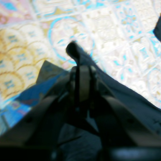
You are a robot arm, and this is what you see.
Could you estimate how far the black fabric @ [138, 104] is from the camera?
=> 24.2 cm
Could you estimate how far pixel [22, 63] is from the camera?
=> 17.2 cm
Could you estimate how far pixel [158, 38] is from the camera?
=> 34.2 cm
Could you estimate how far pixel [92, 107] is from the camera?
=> 10.0 cm
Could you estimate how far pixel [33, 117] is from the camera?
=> 6.6 cm
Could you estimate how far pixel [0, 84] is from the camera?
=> 15.6 cm
